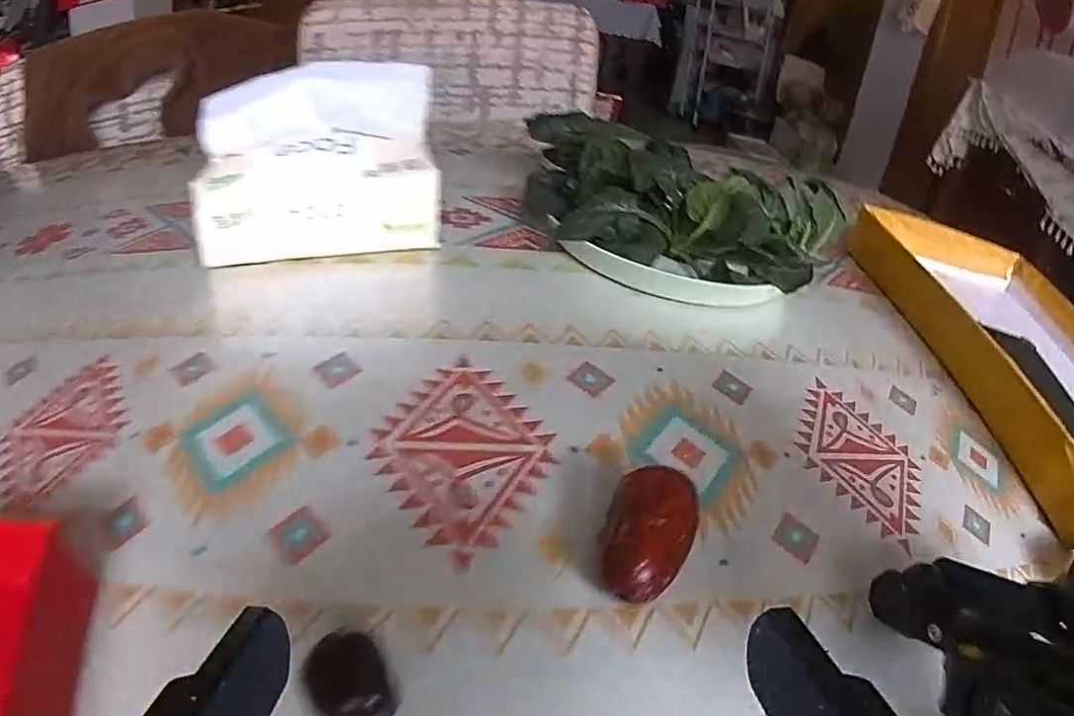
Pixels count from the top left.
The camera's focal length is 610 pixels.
**Interpolating halfway from the red date toward the small dark round fruit at (350, 678), is the new point to the right or left of where you started?**
left

**Of the small dark round fruit at (350, 678) and the red date, how many sit further left in the photo than the red date: none or one?**
one

